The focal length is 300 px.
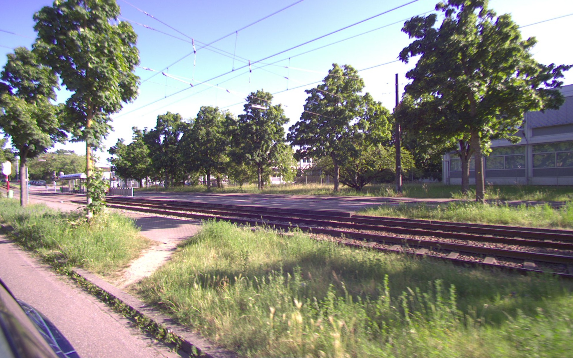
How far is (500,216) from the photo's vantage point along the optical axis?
10.4 meters

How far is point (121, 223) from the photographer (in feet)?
29.0

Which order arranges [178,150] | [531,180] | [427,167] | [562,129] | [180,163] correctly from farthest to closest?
[178,150], [427,167], [180,163], [531,180], [562,129]

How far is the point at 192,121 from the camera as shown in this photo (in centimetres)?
5289

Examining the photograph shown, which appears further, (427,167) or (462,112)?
(427,167)

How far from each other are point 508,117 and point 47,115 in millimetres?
19209

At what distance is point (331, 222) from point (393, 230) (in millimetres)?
3054

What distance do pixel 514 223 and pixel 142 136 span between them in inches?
2185

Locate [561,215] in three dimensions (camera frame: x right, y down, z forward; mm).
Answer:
(9357, 1225, 9955)

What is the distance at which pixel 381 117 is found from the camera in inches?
1217

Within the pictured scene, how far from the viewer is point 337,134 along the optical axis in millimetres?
29483

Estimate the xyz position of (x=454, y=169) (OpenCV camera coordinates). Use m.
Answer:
(21.60, -1.03, 37.23)

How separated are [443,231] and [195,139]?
40010mm

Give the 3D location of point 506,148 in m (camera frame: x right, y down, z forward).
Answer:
(24.68, -3.15, 32.74)

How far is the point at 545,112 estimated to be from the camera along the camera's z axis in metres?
29.3

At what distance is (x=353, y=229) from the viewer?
10340 millimetres

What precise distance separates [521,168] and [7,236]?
40188mm

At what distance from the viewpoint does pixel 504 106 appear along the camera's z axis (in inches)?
427

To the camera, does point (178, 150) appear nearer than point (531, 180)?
No

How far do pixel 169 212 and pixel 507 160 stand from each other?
35.1 meters

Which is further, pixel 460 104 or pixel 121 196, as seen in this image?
pixel 121 196

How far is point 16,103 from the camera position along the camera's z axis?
12821 millimetres

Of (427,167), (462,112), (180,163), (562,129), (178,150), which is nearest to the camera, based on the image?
(462,112)
